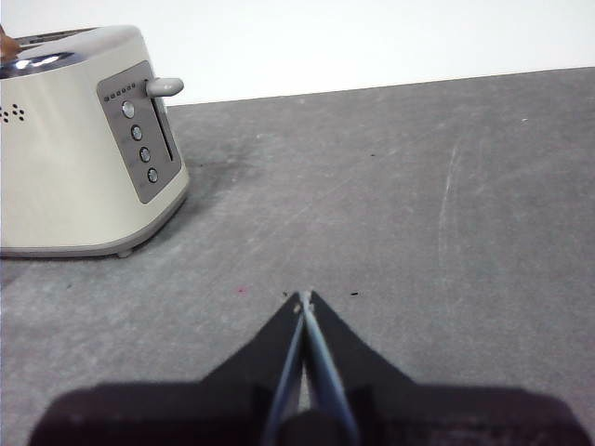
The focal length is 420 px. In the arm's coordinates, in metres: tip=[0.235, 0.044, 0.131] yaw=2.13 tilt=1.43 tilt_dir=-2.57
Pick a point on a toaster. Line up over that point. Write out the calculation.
Toaster: pixel (96, 174)
Where the gripper would land: below the image
Gap right in the image ≈ -0.172 m
Gap up in the image ≈ 0.222 m
Image right, in the arm's axes = (cos(yaw), sin(yaw)) = (cos(2.13), sin(2.13)) = (-0.531, 0.848)
Image up, in the arm's axes = (-sin(yaw), cos(yaw)) = (-0.848, -0.531)
Move = gap right × image right + gap up × image up = -0.172 × (-0.531, 0.848) + 0.222 × (-0.848, -0.531) = (-0.097, -0.264) m
Goal = tip + move = (0.235, 0.044) + (-0.097, -0.264) = (0.138, -0.220) m
Length of the move = √((-0.097)² + (-0.264)²) = 0.281 m
Already lined up (within 0.02 m)? 0.281 ≥ 0.02, so no
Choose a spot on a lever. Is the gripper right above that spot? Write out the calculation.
Lever: pixel (160, 87)
Where the gripper would land: below the image
Gap right in the image ≈ -0.126 m
Gap up in the image ≈ 0.287 m
Image right, in the arm's axes = (cos(yaw), sin(yaw)) = (cos(2.13), sin(2.13)) = (-0.531, 0.848)
Image up, in the arm's axes = (-sin(yaw), cos(yaw)) = (-0.848, -0.531)
Move = gap right × image right + gap up × image up = -0.126 × (-0.531, 0.848) + 0.287 × (-0.848, -0.531) = (-0.176, -0.259) m
Goal = tip + move = (0.235, 0.044) + (-0.176, -0.259) = (0.059, -0.215) m
Length of the move = √((-0.176)² + (-0.259)²) = 0.313 m
Lined up (within 0.02 m)? 0.313 ≥ 0.02, so no
